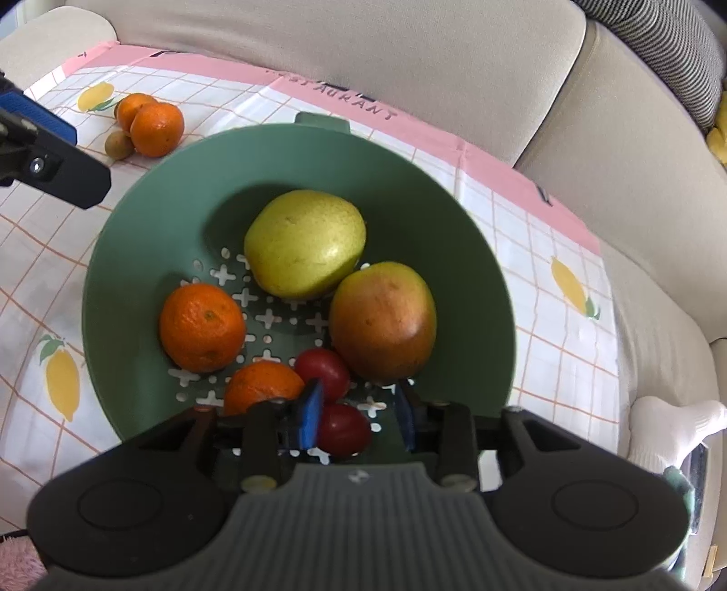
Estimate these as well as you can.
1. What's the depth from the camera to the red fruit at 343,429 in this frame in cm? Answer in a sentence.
Measured from the camera, the red fruit at 343,429 is 16.8 cm away.
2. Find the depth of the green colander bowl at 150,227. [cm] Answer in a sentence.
The estimated depth of the green colander bowl at 150,227 from the camera is 14.7 cm.
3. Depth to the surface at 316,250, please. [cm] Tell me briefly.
The surface at 316,250 sits 17.2 cm from the camera.
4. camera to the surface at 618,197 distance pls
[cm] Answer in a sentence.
The surface at 618,197 has a depth from the camera of 40.5 cm.
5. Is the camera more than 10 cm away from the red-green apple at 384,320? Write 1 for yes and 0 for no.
1
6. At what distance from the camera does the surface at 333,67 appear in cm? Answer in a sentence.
The surface at 333,67 lies at roughly 38.7 cm from the camera.
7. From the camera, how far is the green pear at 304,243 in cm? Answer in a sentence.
From the lens, the green pear at 304,243 is about 17.1 cm away.
